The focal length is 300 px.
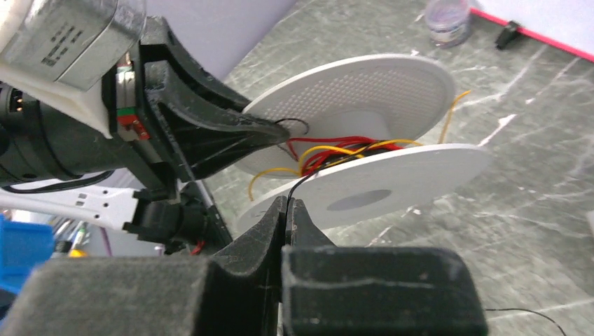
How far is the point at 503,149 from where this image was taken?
382mm

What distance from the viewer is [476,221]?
1.211ft

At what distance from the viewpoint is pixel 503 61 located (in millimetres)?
419

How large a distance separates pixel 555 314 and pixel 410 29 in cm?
43.8

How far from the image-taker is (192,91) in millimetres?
165

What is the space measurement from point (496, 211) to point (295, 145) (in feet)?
0.904

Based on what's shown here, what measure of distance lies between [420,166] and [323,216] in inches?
3.69

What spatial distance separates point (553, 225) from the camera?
1.093 ft

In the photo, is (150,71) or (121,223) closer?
(150,71)

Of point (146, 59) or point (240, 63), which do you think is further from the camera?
point (240, 63)

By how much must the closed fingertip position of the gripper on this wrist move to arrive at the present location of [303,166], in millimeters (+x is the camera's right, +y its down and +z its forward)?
(7, -18, 95)

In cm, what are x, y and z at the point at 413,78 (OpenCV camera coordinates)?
(7.6, -6.0, 20.8)

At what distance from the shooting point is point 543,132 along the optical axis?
1.205 ft

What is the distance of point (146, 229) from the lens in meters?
0.440

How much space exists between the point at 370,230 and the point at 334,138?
0.771 feet

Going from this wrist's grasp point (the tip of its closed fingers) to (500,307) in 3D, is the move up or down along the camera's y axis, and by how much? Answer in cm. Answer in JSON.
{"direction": "down", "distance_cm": 13.6}

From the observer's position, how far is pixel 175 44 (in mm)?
161

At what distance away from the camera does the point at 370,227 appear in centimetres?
42.8

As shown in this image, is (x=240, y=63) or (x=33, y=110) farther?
(x=240, y=63)

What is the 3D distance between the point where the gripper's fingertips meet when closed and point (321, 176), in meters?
0.031

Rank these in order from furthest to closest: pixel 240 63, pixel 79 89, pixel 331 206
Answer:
1. pixel 240 63
2. pixel 331 206
3. pixel 79 89

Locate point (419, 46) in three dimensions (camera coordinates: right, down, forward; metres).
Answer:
(0.190, -0.194, 0.489)

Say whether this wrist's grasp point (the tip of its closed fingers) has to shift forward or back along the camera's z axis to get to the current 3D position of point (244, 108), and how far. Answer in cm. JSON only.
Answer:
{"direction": "forward", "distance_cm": 5.4}

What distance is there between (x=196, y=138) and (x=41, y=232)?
2.884 ft

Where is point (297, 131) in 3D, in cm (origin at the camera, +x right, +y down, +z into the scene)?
(-0.4, -2.6, 23.1)

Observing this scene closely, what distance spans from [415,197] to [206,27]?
570 mm

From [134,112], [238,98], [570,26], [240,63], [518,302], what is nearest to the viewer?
[134,112]
